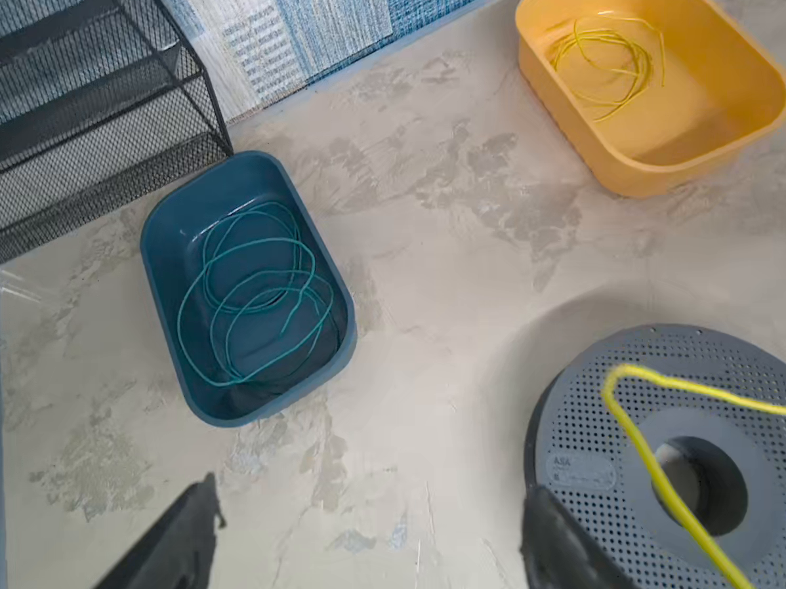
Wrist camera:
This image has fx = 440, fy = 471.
to line up with the blue bin @ (166,288), should the gripper go left or right? left
In image coordinates, is the blue bin @ (166,288) located right or left of the yellow bin @ (650,172)? left
The blue bin @ (166,288) remains still. In the picture, must the yellow bin @ (650,172) travel down or up to get to it? down
